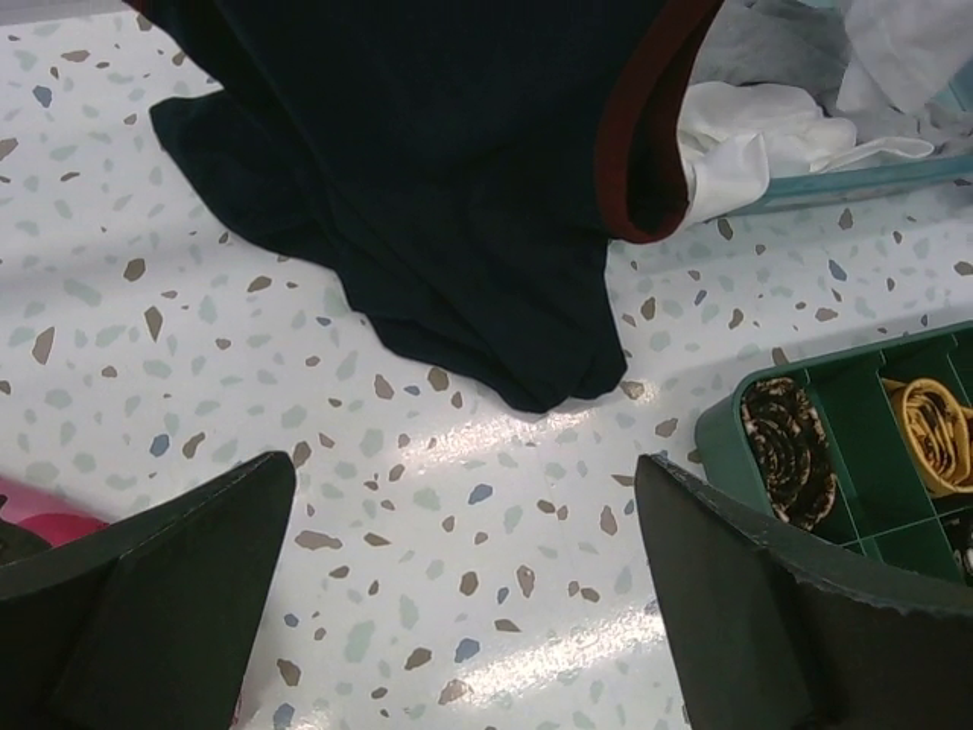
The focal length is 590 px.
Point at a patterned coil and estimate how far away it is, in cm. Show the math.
Position in the image: (791, 444)
Edge pixels: (765, 378), (818, 524)
Span in the image = sqrt((818 - 765)^2 + (524 - 378)^2) = 155 px
Physical span ≈ 9.7 cm
Distance from the camera = focal length * physical span / span in the image = 590 * 9.7 / 155 = 36.9 cm
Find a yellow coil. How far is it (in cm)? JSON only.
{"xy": [931, 429], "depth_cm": 42.0}
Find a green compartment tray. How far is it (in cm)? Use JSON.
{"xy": [727, 414], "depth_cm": 37.9}
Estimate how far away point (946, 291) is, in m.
0.512
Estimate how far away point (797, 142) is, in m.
0.441
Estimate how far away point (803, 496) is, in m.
0.386
